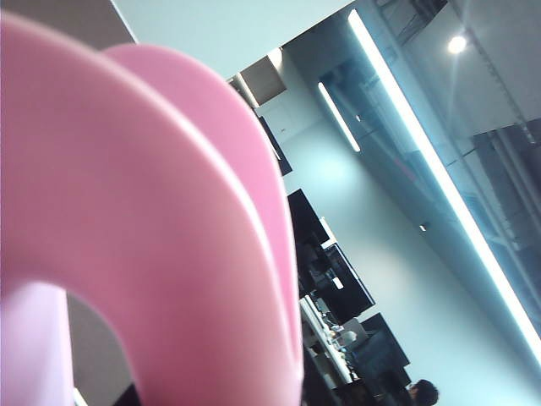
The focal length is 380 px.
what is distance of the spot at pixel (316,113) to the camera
I'd say 612.1cm.
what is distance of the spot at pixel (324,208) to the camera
I'd say 540.6cm.
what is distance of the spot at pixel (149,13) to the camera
I'd say 183.2cm.
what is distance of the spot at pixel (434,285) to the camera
I'd say 469.1cm.
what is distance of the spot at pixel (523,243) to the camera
I'd say 353.5cm.
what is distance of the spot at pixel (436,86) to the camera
I'd say 336.3cm.
